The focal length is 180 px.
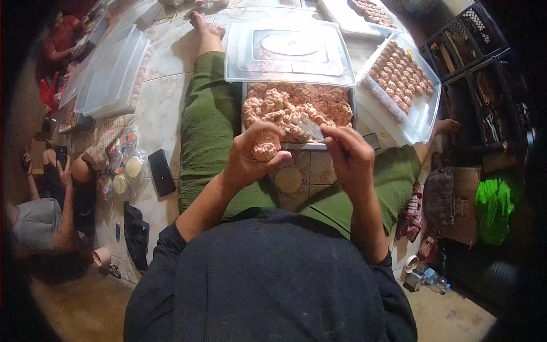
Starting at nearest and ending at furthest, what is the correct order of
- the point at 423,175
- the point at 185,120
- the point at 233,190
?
the point at 233,190 < the point at 185,120 < the point at 423,175

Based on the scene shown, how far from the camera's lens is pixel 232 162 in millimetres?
258

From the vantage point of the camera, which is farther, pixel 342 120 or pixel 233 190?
pixel 342 120

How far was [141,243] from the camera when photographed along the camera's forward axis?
0.488m

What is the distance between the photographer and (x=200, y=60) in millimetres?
447

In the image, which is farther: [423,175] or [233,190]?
[423,175]

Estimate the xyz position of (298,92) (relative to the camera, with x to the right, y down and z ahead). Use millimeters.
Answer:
(72, -203, 408)

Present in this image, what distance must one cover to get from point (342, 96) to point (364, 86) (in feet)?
0.263

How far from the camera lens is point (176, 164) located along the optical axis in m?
0.524

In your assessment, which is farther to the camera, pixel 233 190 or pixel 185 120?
pixel 185 120

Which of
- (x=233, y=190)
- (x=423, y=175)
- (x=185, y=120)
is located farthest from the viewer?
(x=423, y=175)

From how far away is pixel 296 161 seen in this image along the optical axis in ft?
1.718

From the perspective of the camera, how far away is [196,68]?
0.451 m

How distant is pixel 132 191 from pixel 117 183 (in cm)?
7.0

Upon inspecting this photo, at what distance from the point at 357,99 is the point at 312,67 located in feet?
0.620

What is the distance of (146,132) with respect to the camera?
20.30 inches

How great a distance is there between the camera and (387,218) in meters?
0.397

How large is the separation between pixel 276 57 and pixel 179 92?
367mm

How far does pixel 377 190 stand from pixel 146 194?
0.757 meters

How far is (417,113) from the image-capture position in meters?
0.421

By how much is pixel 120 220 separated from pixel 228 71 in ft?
2.259

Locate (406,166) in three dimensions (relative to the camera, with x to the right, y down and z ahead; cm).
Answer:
(43.0, -1.7, 43.1)

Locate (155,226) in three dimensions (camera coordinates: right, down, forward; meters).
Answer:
(-0.427, 0.202, 0.525)
